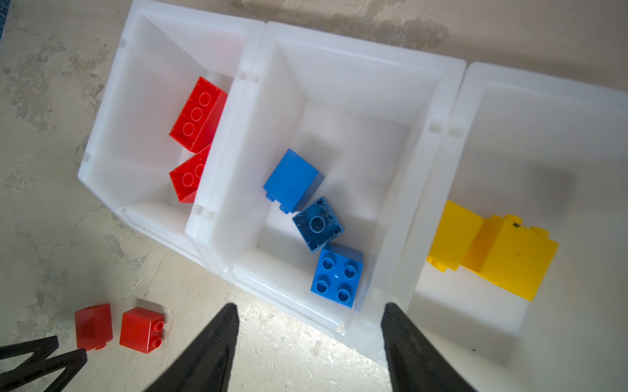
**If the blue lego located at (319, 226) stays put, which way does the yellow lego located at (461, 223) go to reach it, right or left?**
left

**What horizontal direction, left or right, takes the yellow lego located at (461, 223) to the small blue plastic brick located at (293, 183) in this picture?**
left

